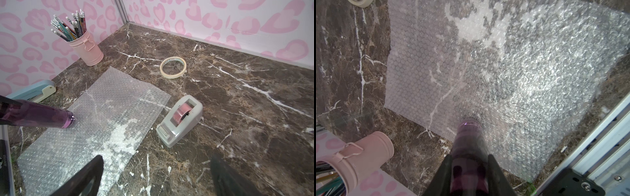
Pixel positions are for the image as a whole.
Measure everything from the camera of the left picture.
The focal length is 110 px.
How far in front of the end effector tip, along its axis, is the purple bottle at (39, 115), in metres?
0.153 m.
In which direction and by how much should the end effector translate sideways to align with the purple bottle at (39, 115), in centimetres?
Close to 28.2 cm to the left.
